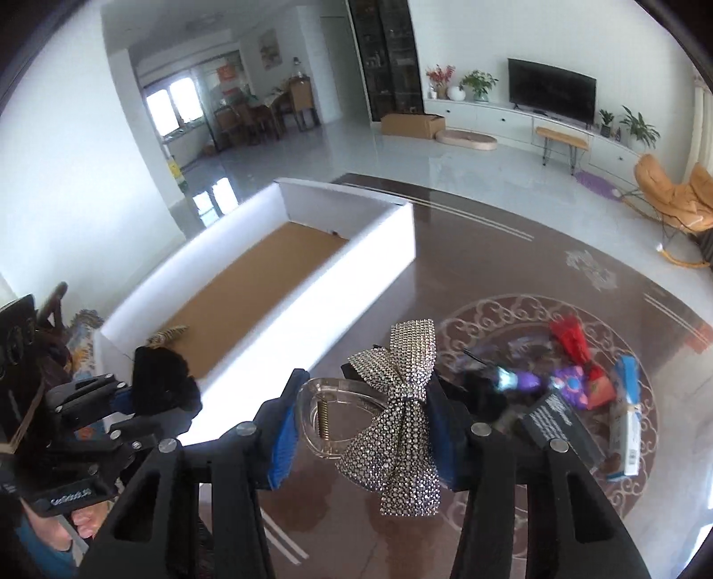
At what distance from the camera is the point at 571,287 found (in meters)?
0.337

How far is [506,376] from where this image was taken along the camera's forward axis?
247 millimetres

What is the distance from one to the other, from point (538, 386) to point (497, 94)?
298.1 centimetres

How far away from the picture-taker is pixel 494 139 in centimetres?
204.5

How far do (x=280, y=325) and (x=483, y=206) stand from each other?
47.3cm

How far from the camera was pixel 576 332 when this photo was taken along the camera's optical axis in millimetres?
269

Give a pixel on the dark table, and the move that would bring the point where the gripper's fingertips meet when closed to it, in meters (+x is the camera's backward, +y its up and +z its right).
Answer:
(446, 276), offset (-0.264, 0.080, 0.126)

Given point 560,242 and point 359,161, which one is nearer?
point 560,242

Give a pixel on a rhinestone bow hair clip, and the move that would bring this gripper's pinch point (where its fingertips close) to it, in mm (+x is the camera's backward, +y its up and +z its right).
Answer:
(401, 423), offset (34, -7, 14)

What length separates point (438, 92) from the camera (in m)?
2.234

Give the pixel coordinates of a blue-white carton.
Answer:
(627,423)

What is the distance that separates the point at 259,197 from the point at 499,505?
1.826 ft

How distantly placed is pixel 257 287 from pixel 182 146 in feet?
17.347

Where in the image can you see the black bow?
[160, 379]

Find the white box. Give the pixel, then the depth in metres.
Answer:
[356,262], 0.311 metres

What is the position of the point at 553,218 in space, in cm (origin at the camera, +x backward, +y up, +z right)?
(-127.6, 51.9, 114.0)

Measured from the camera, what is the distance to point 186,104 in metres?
3.191

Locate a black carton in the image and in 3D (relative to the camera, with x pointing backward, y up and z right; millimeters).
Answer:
(557, 427), at (-195, -117, 189)

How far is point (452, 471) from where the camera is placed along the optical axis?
2.54 inches

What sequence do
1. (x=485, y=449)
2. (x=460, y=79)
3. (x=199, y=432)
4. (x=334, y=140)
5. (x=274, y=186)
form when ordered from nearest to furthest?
(x=485, y=449) → (x=199, y=432) → (x=274, y=186) → (x=460, y=79) → (x=334, y=140)

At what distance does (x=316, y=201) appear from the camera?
469mm

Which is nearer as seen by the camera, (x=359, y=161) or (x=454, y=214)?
(x=454, y=214)

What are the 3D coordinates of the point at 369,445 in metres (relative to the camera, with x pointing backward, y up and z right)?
(-0.095, -0.053, 0.003)
